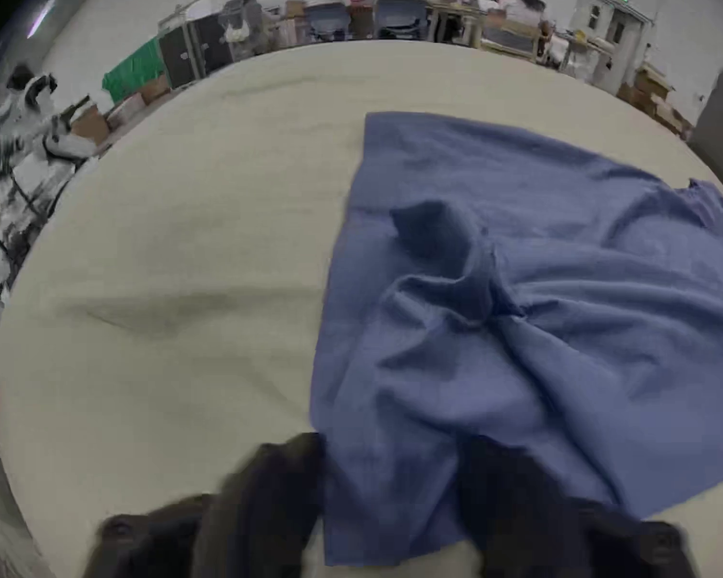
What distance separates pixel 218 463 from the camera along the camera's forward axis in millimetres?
100

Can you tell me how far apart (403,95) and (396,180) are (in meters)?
0.209

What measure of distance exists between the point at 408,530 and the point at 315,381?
8.6 cm

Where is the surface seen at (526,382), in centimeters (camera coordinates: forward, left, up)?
(13.2, -9.5, -5.3)

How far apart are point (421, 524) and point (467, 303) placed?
125 mm

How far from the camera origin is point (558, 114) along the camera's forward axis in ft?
0.975

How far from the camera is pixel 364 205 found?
0.176m

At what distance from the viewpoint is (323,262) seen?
0.154 meters

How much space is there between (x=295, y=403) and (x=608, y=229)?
0.956ft

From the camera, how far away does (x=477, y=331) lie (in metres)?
0.156

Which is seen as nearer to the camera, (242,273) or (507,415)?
(507,415)

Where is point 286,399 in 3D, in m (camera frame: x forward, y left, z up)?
(0.115, 0.035, -0.049)

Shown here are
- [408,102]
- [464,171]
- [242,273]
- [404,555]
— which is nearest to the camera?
[404,555]

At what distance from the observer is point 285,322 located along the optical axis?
136 millimetres

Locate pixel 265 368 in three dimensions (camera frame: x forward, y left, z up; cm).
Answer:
(12.3, 4.7, -3.7)

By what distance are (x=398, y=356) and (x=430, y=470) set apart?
6.2 cm

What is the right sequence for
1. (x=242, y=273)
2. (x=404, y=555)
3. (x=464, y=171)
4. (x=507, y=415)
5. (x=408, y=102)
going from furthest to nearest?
(x=408, y=102) > (x=464, y=171) > (x=242, y=273) > (x=507, y=415) > (x=404, y=555)

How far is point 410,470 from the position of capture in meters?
0.110

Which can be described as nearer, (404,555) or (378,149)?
(404,555)

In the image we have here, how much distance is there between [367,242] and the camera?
160 millimetres

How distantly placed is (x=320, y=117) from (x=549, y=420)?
34.4cm

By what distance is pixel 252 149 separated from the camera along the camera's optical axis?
24.4 centimetres

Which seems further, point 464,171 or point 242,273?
point 464,171
